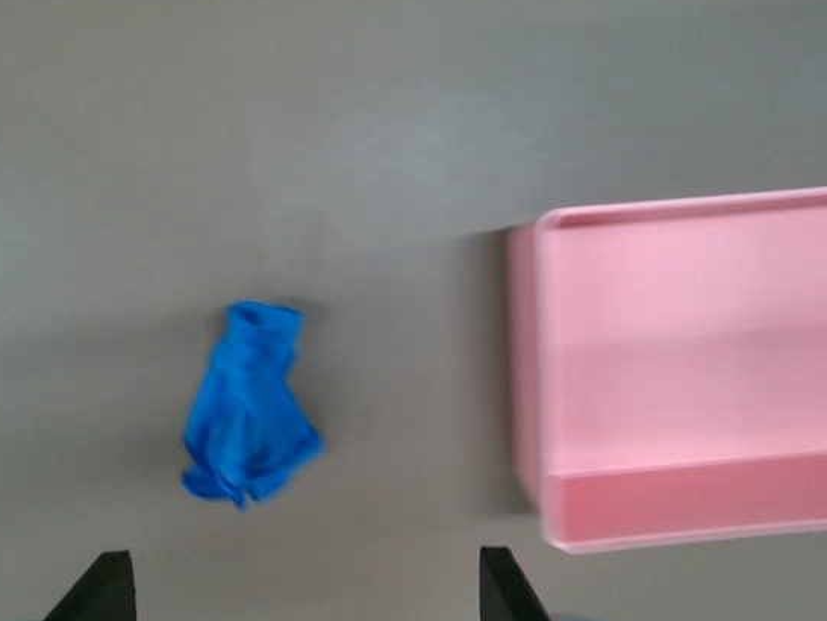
end effector centering move for the pink bin at pixel [670, 320] ... 28.7 cm to the right / 4.3 cm up
fingertip-to-blue cloth at pixel [249, 435] lateral offset ... 6.4 cm to the left
the pink bin at pixel [670, 320] forward offset from the fingertips along the approach axis ... 33.1 cm
end effector to the blue cloth at pixel [249, 435] axial ... 30.7 cm
